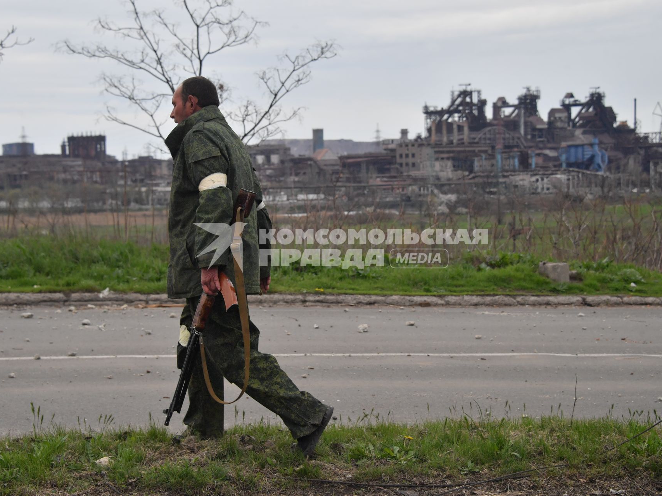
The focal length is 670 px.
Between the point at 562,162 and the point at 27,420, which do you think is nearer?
the point at 27,420

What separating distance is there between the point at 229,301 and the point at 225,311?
19cm

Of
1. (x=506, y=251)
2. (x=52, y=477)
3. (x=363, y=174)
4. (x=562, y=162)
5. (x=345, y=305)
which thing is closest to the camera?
(x=52, y=477)

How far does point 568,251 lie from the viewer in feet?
45.3

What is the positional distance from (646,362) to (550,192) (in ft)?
42.0

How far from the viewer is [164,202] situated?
53.2ft

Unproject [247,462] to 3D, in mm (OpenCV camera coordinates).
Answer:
(-487, 1250, 3930)

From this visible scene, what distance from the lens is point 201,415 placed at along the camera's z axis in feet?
14.1

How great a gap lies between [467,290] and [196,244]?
7.61 m

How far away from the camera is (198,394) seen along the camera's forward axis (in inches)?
167

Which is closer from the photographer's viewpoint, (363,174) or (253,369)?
(253,369)

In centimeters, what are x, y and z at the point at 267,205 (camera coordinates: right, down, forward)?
(-144, -97, 1539)

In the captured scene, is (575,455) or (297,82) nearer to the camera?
(575,455)

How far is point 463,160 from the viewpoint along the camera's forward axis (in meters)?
75.7

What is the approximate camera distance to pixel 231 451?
160 inches

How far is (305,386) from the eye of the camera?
20.0ft

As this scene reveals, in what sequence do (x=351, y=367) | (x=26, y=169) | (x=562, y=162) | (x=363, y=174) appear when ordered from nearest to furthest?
(x=351, y=367), (x=26, y=169), (x=363, y=174), (x=562, y=162)

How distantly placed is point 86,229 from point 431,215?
6667 millimetres

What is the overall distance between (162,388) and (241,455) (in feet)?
7.17

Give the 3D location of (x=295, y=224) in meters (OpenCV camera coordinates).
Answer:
(-0.69, -0.46, 13.25)

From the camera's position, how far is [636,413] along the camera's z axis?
4949 mm

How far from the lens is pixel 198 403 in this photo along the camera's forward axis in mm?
4284

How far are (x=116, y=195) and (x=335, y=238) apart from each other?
527 centimetres
